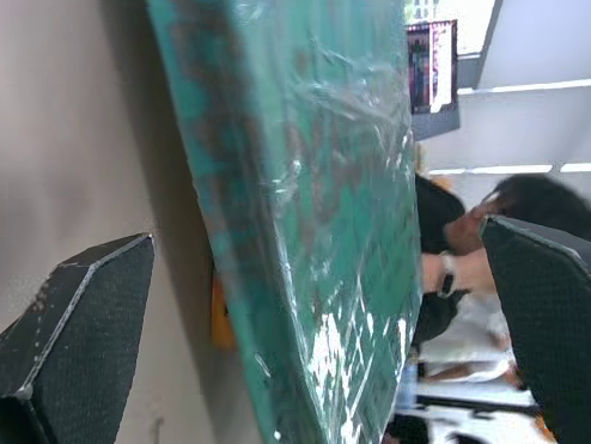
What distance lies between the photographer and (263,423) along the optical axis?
0.485 ft

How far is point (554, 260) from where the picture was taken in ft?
0.25

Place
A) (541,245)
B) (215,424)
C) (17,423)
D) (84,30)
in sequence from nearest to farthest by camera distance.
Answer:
(17,423), (541,245), (84,30), (215,424)

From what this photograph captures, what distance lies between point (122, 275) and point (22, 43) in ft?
0.17

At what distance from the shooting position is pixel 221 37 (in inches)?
4.12

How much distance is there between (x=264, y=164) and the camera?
11.4 centimetres

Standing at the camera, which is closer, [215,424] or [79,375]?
[79,375]

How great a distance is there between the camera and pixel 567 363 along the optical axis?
0.07m

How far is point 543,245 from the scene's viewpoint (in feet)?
0.27

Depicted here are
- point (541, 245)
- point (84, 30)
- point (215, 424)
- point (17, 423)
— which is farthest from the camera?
point (215, 424)

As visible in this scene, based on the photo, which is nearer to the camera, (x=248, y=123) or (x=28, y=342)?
(x=28, y=342)

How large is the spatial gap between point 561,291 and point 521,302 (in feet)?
0.05

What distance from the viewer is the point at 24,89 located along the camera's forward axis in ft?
0.31

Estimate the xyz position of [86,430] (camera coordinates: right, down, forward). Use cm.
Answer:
(-3.0, 3.0, 6.7)

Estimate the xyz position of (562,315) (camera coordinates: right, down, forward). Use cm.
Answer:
(4.1, 1.5, 7.4)

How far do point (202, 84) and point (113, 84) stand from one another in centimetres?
2.4

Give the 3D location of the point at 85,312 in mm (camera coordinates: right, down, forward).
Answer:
(-31, 13, 68)

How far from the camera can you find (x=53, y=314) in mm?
64

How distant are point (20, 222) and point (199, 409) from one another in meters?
0.10

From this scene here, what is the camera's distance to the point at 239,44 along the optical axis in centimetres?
10.5

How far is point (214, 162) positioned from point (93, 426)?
0.220 feet

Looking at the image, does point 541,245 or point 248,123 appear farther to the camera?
point 248,123
